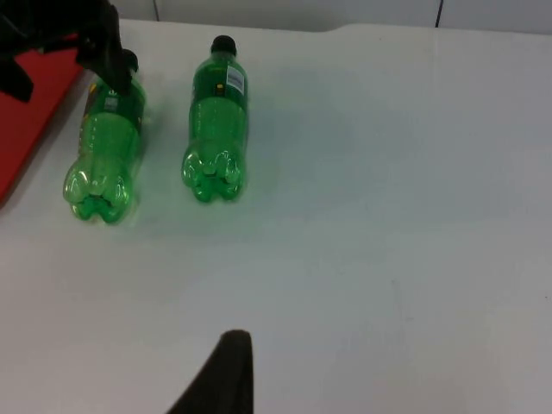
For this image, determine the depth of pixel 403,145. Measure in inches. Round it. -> Around 22 in.
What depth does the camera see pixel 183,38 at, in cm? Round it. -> Maybe 72 cm.
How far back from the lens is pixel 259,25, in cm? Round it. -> Maybe 76 cm.
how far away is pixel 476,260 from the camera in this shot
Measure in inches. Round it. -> Its depth is about 18 in.
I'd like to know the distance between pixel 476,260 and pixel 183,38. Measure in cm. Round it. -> 48 cm
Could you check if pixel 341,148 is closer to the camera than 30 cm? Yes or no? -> no
